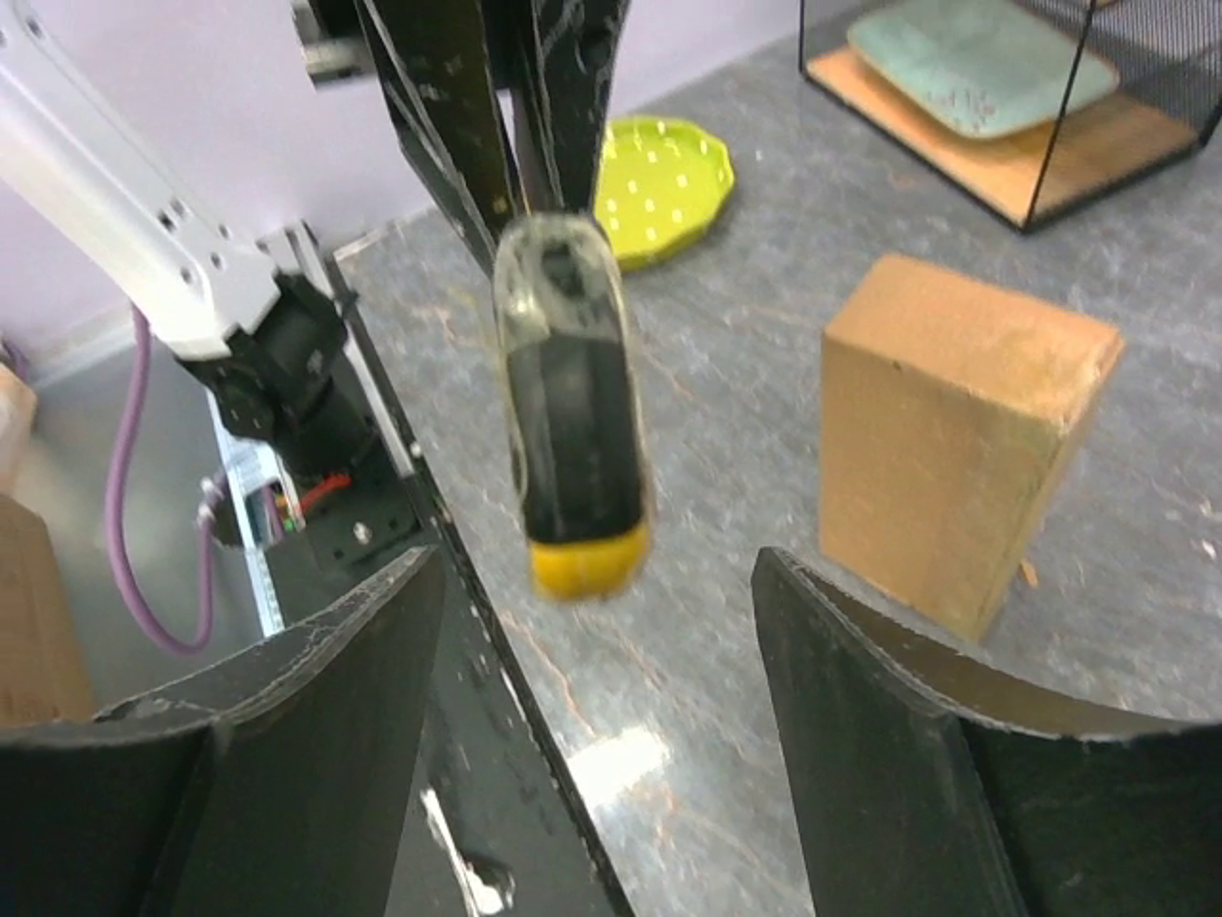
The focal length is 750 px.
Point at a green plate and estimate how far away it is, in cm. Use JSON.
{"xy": [663, 172], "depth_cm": 65.3}
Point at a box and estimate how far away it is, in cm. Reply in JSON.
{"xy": [965, 383], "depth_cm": 26.4}
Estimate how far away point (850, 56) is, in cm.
69.3
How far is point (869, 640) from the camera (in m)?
0.100
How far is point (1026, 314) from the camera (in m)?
0.274
